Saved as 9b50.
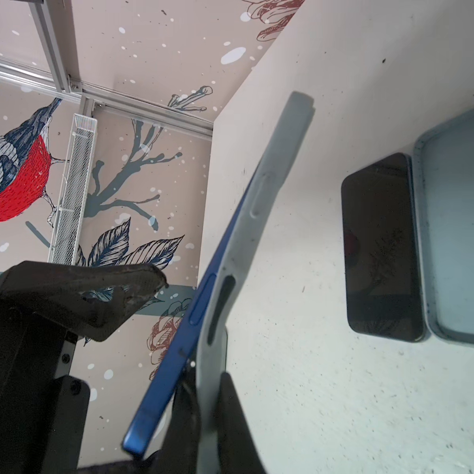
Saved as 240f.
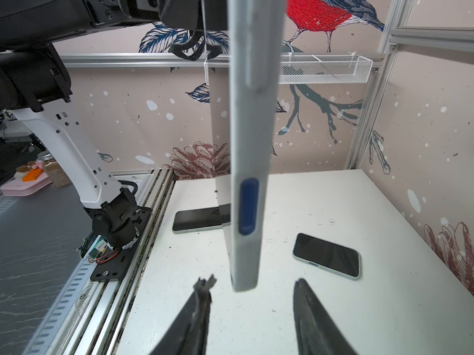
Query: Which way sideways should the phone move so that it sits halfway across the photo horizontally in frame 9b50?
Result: left
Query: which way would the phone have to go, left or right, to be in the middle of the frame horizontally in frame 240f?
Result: left
